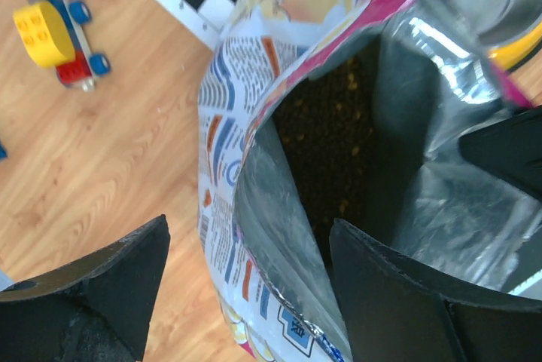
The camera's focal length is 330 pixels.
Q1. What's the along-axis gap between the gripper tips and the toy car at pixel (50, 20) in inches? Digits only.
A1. 10.7

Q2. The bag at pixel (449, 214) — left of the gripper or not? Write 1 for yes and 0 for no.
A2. 0

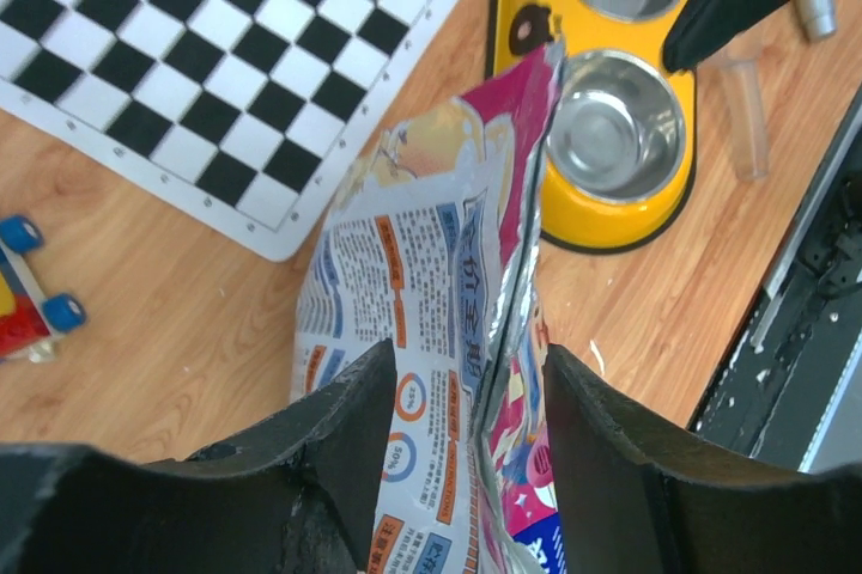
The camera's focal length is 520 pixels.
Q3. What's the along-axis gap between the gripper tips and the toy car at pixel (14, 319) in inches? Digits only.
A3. 4.5

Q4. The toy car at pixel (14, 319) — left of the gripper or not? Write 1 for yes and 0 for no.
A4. 1

